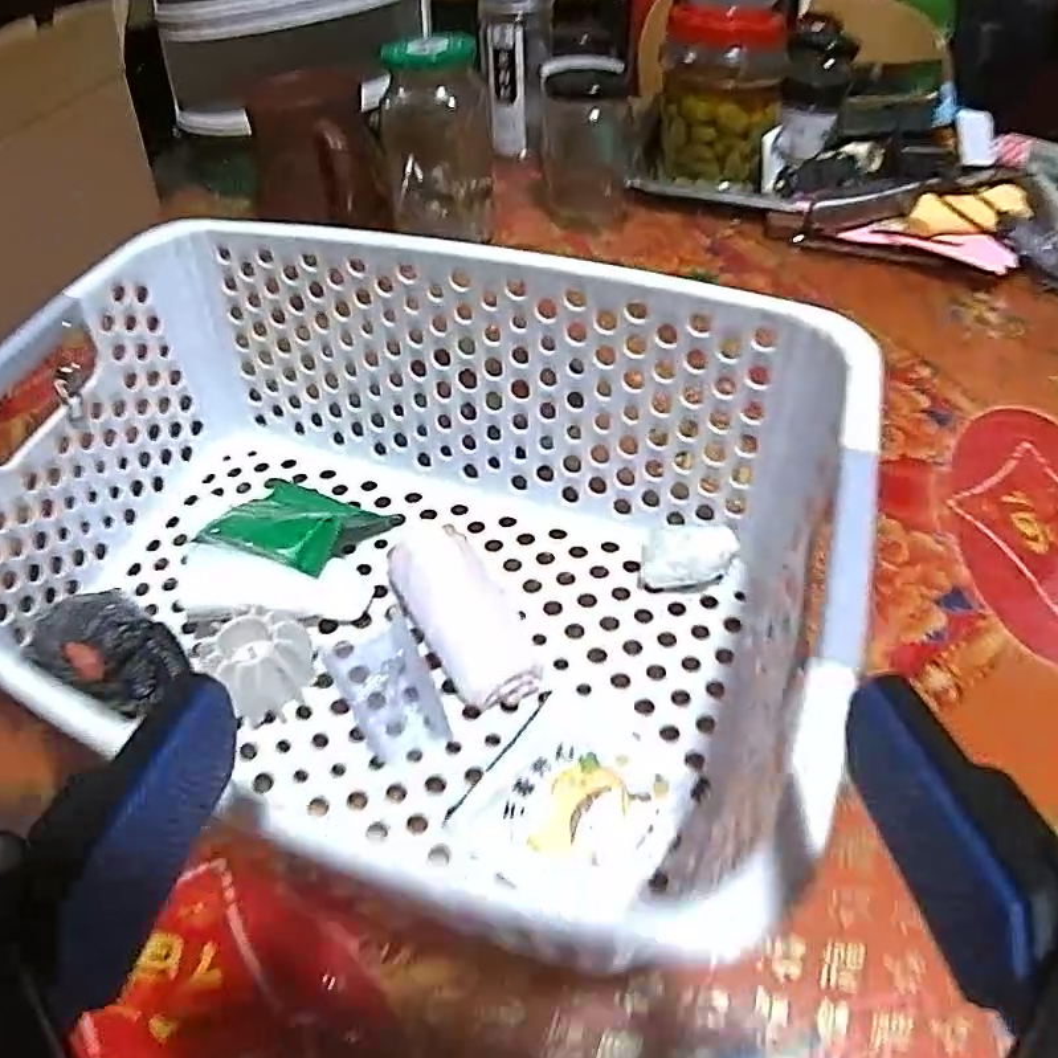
Which direction, right or left from the camera's perspective, does the black pouch travel if someone pushes it directly toward the green packet seen at <282, 532>? right
If the green packet seen at <282, 532> and the pink roll were packed in a box in reverse order from how the photo shows them, which side would the green packet seen at <282, 532> be on, right or left? right
If a hook dragged the black pouch horizontally until it lined up with the picture's centre, would it move right or left? right
Which way should the gripper drift, right or left, to steer clear of the white perforated basket seen at <842, 526>? left
